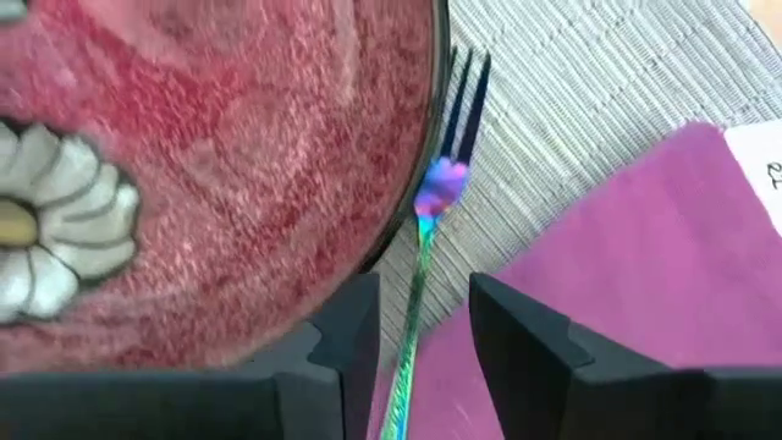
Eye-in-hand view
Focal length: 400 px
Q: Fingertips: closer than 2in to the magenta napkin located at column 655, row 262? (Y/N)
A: N
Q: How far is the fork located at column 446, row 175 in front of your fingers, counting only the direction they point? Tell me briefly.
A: The fork located at column 446, row 175: 2.0in.
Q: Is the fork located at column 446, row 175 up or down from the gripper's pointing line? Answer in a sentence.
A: To aim directly at the fork located at column 446, row 175, the end effector must shift, in its own frame, up.
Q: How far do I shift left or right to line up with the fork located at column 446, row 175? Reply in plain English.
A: Roughly 0.4in to the right for the fork located at column 446, row 175.
